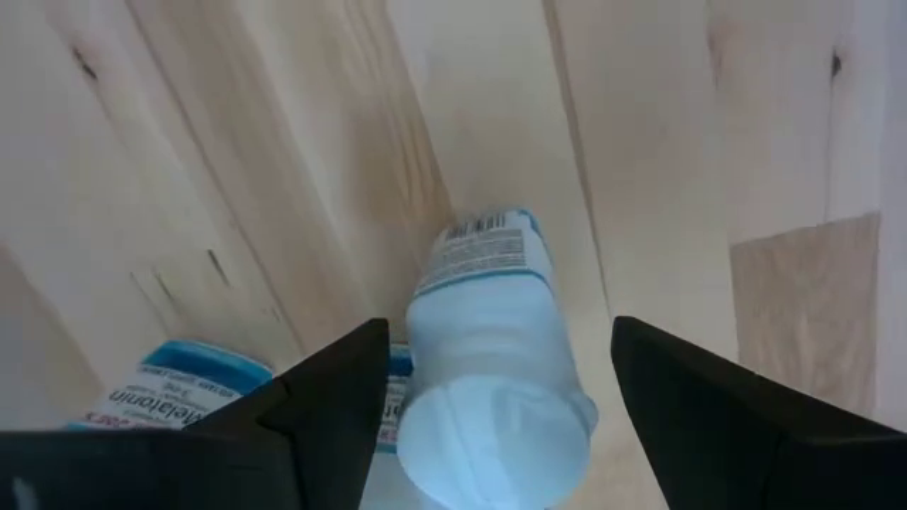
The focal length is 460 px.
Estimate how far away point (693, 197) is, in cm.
14.9
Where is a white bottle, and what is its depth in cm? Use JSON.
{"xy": [499, 420], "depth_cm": 8.6}
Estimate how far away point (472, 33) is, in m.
0.14
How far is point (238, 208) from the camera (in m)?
0.17
